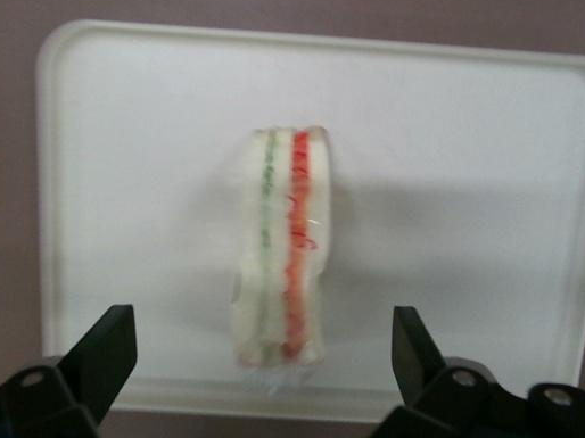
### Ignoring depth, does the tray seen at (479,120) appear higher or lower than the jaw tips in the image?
In the image, the tray seen at (479,120) appears higher than the jaw tips.

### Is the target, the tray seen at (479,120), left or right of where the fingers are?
Right, judging by the image.

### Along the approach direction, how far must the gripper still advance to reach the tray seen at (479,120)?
Around 5.8 in forward.

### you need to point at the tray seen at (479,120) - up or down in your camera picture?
Up.

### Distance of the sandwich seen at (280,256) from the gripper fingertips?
The sandwich seen at (280,256) is 4.3 in away.

